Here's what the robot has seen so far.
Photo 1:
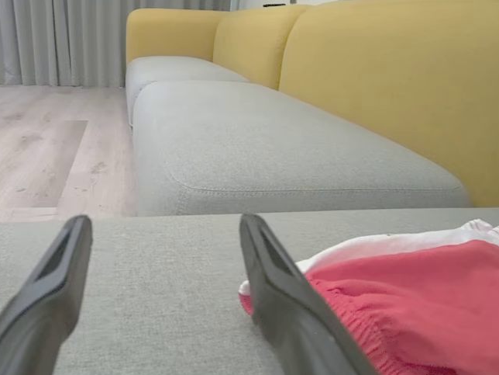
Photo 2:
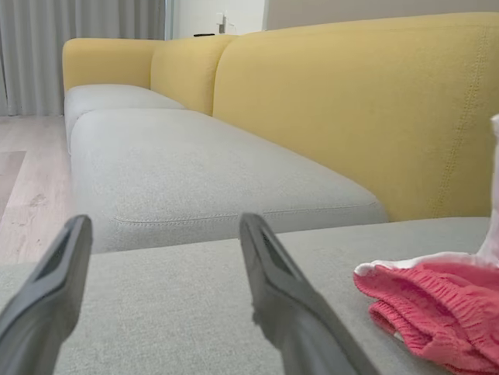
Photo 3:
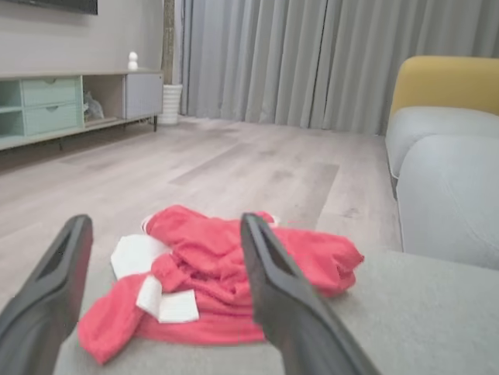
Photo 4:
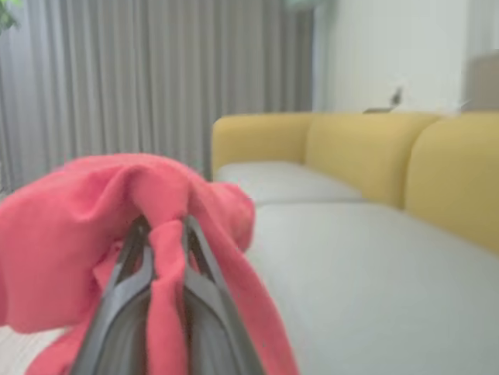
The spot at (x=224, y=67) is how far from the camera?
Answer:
3.356 meters.
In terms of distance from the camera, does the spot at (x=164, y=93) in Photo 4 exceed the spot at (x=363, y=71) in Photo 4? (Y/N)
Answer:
Y.
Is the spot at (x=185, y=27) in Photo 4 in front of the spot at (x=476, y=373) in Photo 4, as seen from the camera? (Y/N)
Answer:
N.
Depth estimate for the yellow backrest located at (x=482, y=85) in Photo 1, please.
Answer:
0.792 meters.
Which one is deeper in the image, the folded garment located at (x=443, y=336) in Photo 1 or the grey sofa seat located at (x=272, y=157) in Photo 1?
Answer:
The grey sofa seat.
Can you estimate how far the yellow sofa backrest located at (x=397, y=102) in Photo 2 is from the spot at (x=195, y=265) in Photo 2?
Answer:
0.604 meters.
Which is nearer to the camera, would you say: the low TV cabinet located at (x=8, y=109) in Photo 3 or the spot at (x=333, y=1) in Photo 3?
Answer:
The low TV cabinet located at (x=8, y=109) in Photo 3.
